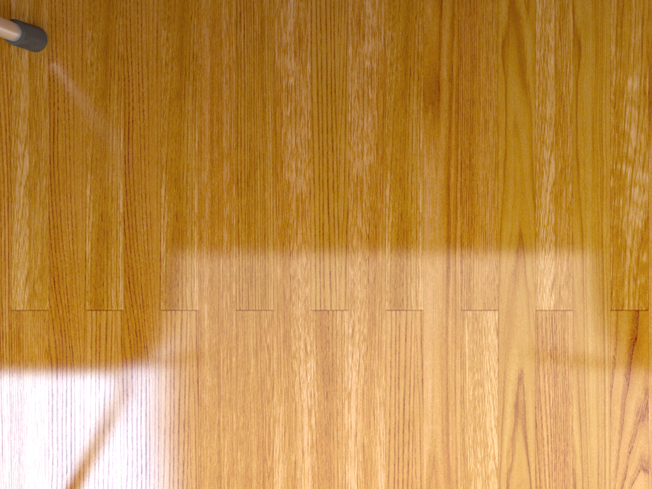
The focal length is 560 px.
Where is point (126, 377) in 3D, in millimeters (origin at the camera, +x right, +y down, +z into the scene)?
(-139, 92, 393)

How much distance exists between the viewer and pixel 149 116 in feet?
1.29

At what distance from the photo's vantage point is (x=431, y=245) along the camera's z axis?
1.29 ft

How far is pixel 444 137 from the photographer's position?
39 cm

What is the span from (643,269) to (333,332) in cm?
22

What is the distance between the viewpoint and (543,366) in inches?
15.5

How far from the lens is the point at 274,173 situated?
392 millimetres

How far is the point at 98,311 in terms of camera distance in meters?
0.39

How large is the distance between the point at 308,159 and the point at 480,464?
0.80 feet

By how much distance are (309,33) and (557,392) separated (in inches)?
11.9

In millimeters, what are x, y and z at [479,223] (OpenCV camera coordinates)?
(106, -15, 393)

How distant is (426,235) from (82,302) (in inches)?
9.6

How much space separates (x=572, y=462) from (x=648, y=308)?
0.12 meters

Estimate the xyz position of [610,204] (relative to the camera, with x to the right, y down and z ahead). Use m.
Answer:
(0.20, -0.03, 0.39)

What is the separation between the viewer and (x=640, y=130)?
15.4 inches

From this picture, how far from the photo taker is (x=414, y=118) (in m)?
0.39

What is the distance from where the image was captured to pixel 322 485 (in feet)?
1.29

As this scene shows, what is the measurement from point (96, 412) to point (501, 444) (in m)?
0.28
